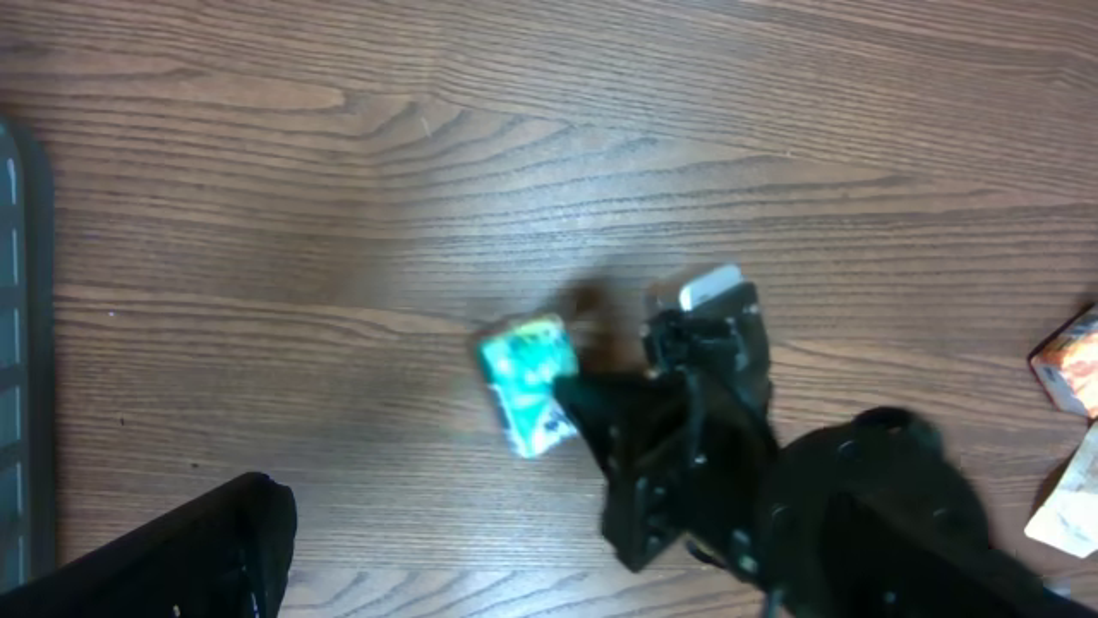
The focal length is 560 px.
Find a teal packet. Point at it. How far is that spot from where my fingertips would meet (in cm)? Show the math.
Where the fingertips would meet: at (547, 508), depth: about 9.5 cm
Teal packet: at (524, 352), depth: about 31.4 cm
Ahead = object depth - fingertip depth = 31.4 - 9.5 = 21.9 cm
Right of the fingertips: about -1.5 cm
Down from the fingertips: about -1.1 cm
Total distance = sqrt(ahead^2 + right^2 + down^2) = sqrt(21.9^2 + (-1.5)^2 + (-1.1)^2) = 22.0 cm
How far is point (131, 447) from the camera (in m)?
0.310
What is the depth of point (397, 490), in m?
0.339
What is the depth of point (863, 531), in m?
0.084
